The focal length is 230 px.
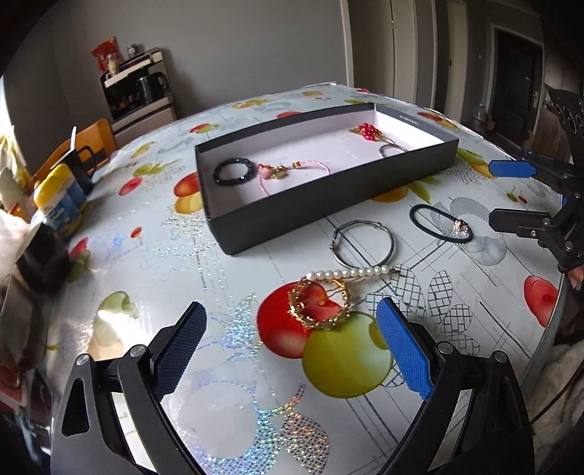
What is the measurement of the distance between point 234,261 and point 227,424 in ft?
0.387

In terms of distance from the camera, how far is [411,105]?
0.430 meters

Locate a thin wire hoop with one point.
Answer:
(362,246)

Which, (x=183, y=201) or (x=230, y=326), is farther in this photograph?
(x=183, y=201)

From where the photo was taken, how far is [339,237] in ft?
0.569

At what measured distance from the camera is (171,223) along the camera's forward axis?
21.4cm

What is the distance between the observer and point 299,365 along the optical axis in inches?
4.44

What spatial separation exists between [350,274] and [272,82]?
1.550 meters

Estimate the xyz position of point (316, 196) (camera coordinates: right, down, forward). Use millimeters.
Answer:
(18, -34, 168)

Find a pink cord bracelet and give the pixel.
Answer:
(292,169)

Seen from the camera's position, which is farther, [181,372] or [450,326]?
[450,326]

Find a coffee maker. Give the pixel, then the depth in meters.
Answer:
(142, 95), 0.830 meters

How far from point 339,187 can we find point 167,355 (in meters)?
0.160

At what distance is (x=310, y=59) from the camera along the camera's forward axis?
3.913 ft

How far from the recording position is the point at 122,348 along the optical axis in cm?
12.3

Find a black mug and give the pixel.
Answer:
[78,164]

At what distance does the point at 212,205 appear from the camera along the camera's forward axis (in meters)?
0.216

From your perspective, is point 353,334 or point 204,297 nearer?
point 353,334

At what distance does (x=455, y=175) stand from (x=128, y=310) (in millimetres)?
375

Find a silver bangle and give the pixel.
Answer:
[392, 148]

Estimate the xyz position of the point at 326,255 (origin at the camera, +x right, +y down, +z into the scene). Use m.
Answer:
(0.025, 0.010, 0.163)

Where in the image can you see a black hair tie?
[440,224]

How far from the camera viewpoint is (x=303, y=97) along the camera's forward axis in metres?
0.510
